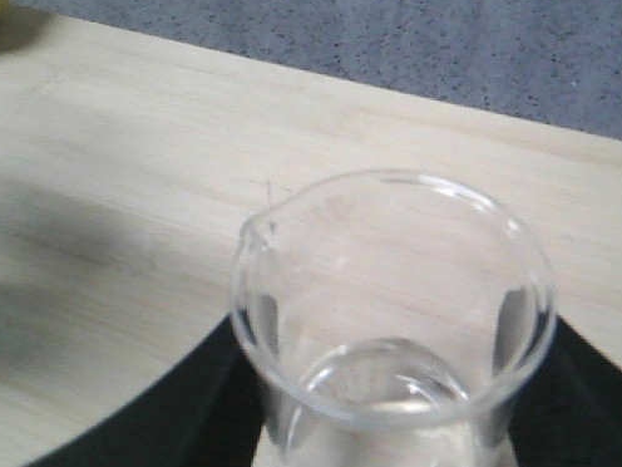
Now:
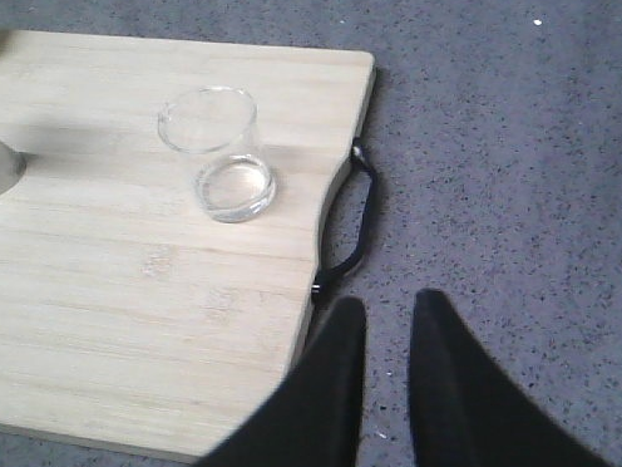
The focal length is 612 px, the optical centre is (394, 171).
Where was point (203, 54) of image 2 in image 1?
[345, 102]
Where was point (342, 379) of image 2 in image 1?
on the gripper
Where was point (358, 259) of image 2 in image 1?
out of view
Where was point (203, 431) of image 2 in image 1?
out of view
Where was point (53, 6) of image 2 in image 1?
out of view
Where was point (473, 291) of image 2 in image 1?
out of view
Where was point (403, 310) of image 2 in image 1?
out of view
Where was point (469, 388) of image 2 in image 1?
on the gripper
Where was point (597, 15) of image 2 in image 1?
out of view
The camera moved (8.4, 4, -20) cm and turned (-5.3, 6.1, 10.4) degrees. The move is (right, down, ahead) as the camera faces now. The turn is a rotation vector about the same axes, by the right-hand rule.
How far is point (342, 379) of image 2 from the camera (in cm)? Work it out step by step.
Match in image 1: it moves with the camera, so can't triangulate
Depth by eye ~ 8.4 cm
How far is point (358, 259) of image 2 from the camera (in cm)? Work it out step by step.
Match in image 1: out of view, so can't triangulate
Depth by eye ~ 33.0 cm
